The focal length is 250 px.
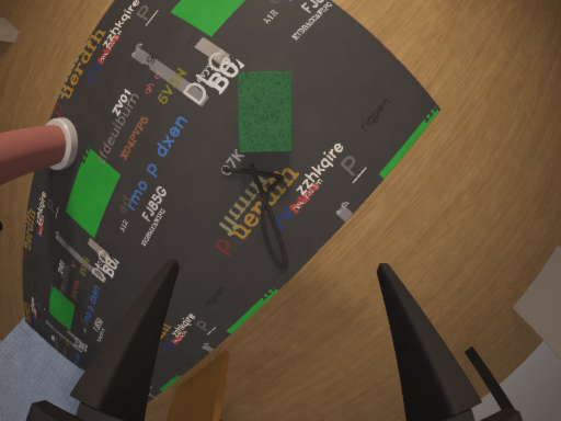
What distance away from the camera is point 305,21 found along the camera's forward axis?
0.869ft

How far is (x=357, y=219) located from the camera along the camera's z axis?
1.017 m

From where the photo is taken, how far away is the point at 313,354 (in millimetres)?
1301

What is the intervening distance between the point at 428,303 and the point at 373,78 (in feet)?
4.537

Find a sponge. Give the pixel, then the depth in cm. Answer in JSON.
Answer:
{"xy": [265, 112], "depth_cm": 27.3}

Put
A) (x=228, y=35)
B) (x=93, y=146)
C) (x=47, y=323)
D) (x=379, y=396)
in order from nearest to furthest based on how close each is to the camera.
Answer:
(x=228, y=35) < (x=93, y=146) < (x=47, y=323) < (x=379, y=396)

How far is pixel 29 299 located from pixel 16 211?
1.135m

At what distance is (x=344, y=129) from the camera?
1.039 feet

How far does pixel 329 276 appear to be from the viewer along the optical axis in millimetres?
1108

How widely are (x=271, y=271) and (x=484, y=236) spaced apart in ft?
4.484

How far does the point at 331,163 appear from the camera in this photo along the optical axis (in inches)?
13.07

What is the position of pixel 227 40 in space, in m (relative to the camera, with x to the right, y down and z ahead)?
(-0.071, -0.227, 0.272)

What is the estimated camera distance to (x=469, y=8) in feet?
2.191

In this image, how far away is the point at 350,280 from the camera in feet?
3.671

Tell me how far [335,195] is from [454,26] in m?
1.158

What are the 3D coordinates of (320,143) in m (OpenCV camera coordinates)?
(0.054, -0.091, 0.322)

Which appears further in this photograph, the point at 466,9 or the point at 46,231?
the point at 466,9

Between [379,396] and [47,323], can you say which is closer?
[47,323]
